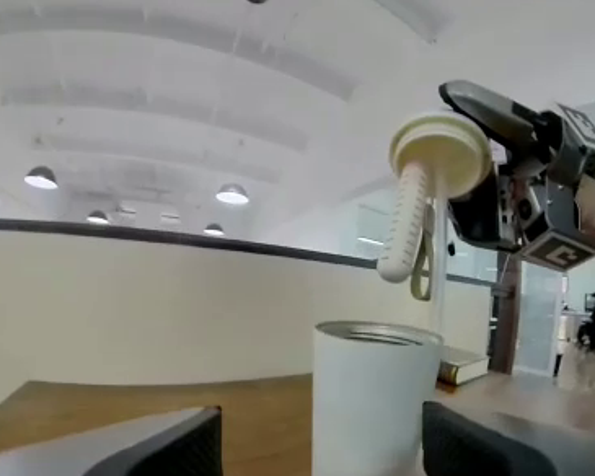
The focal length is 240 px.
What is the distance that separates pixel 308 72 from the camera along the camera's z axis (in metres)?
3.152

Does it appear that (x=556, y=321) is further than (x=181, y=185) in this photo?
No

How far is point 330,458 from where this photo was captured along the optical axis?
0.345 feet

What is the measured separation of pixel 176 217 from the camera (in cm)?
580.1

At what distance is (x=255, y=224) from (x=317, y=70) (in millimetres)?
4119

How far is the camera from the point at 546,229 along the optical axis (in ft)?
0.425

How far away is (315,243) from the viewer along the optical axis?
4400 millimetres

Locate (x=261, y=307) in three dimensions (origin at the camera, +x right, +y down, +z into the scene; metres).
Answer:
(-0.076, 0.140, 0.491)

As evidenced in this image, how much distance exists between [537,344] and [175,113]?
630.1 centimetres

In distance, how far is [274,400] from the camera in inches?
14.38

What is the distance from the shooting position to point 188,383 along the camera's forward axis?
409 mm

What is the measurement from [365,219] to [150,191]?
487.5 centimetres

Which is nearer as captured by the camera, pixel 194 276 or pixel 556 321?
pixel 194 276

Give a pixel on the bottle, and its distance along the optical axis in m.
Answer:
(374,429), 0.097 m

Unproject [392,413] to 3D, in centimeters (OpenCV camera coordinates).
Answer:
(4.7, 8.8, 9.8)

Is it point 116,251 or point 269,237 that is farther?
point 269,237

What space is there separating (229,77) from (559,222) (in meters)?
3.997

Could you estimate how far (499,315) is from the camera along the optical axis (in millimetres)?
1204
